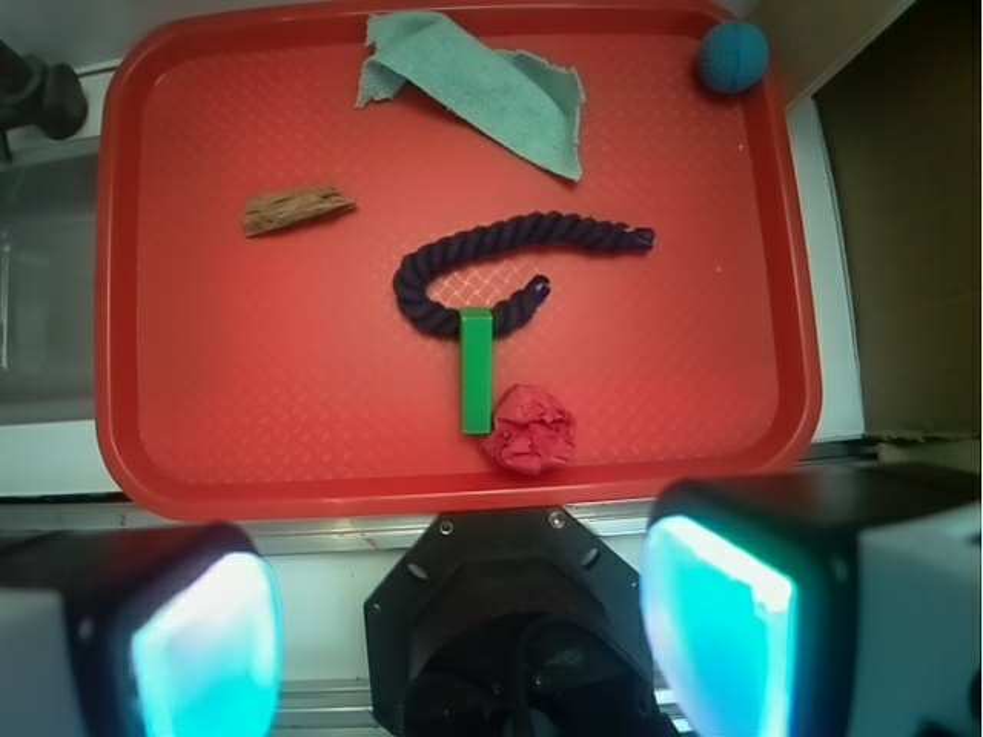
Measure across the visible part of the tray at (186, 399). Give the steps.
Physical size ≈ 40.5 cm
Opposite edges: (97, 268), (802, 238)
Apparent size = √((802 - 97)² + (268 - 238)²) = 706 px
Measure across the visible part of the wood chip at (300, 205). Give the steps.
Physical size ≈ 5.9 cm
Opposite edges: (243, 220), (343, 195)
Apparent size = √((343 - 243)² + (220 - 195)²) = 103 px
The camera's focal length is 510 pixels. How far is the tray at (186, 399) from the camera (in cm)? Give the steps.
Distance = focal length × physical size / apparent size = 510 × 40.5 / 706 = 29.3 cm
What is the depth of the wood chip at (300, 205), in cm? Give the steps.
Distance = focal length × physical size / apparent size = 510 × 5.9 / 103 = 29.2 cm
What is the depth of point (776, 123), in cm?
28.4
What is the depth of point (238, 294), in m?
0.289
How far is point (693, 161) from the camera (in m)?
0.300
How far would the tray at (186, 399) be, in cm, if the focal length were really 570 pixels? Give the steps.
Distance = focal length × physical size / apparent size = 570 × 40.5 / 706 = 32.7 cm
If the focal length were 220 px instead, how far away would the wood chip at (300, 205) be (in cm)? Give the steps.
Distance = focal length × physical size / apparent size = 220 × 5.9 / 103 = 12.6 cm
